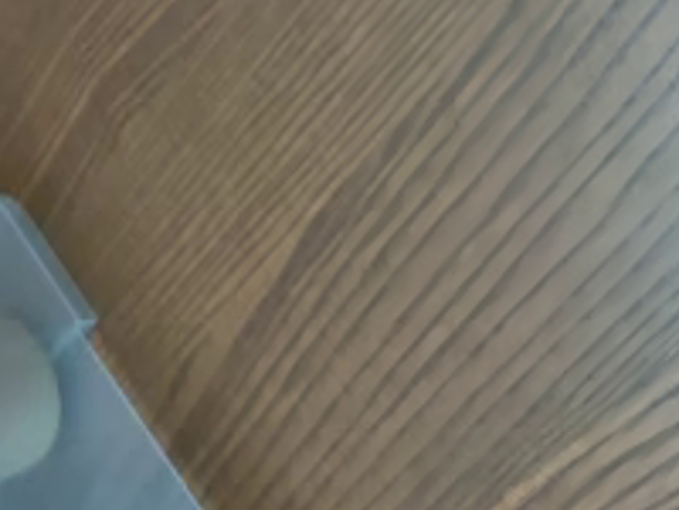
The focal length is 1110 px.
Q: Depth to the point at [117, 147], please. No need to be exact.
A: The depth is 45 cm.
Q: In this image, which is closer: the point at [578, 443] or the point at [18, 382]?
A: The point at [578, 443] is in front.
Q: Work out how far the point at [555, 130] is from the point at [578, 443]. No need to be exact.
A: They're about 10 cm apart.
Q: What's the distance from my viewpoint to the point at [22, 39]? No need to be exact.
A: It's about 47 cm away.
